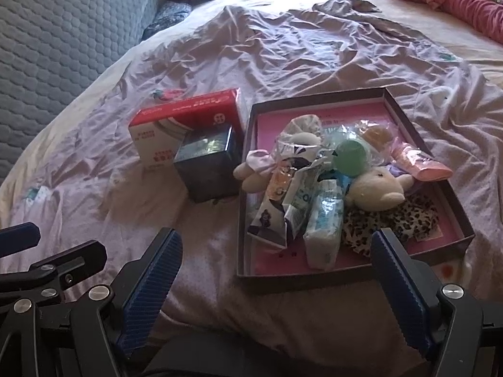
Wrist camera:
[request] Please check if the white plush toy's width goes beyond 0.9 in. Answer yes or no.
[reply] yes
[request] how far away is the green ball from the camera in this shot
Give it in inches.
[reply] 11.5
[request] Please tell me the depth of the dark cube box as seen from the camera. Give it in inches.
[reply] 14.0
